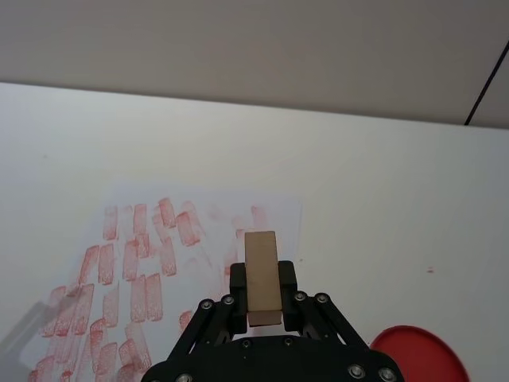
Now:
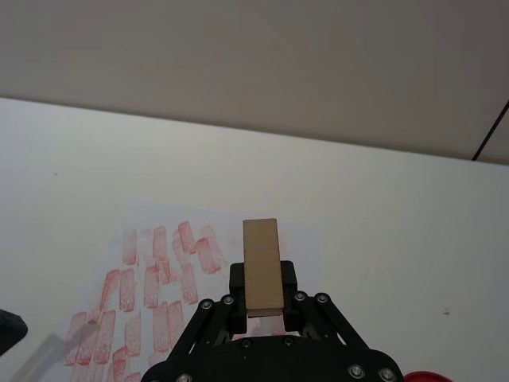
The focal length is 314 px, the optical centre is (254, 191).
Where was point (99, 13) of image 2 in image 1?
out of view
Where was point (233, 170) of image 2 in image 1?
[216, 145]
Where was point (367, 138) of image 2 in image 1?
[353, 108]
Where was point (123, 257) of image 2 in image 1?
[104, 233]
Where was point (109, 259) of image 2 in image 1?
[90, 236]
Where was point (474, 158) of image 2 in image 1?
[466, 123]
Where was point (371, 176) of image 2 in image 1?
[357, 145]
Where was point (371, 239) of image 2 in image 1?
[354, 207]
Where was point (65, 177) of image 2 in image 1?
[49, 158]
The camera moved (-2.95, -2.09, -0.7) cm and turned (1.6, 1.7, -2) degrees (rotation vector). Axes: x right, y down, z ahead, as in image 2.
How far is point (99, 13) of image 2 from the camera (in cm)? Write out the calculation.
Same point in image 1: out of view, so can't triangulate
Estimated depth ~ 38.6 cm
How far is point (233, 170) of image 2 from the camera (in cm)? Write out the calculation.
Same point in image 1: (216, 145)
Lens distortion: small
With the camera's turn undone = (216, 145) rotated by (-1.6, -1.7, 2) degrees = (208, 152)
Parallax in x = 208 - 233 = -25 px
Pixels from centre = 208 - 254 = -46 px
Depth = (focal length * move right - pixels from centre * move ahead) / parallax = (314 * (-2.95) - (-46) * (-0.7)) / (-25) = (-926.3 - 32.2) / (-25) = -958.5 / (-25) = 38.3 cm
